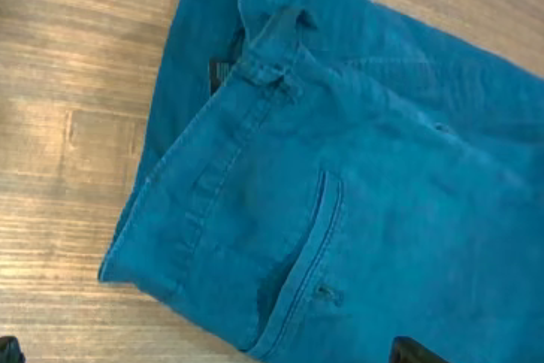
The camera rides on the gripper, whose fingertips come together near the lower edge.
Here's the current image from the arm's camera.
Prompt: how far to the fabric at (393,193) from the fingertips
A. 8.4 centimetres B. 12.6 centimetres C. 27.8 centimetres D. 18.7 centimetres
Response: C

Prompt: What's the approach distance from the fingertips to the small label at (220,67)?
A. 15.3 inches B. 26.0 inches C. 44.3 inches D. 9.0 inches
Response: D

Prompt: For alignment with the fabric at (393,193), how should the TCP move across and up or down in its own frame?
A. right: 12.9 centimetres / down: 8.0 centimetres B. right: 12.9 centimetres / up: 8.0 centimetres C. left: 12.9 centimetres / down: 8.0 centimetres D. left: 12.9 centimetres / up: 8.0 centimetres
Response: A

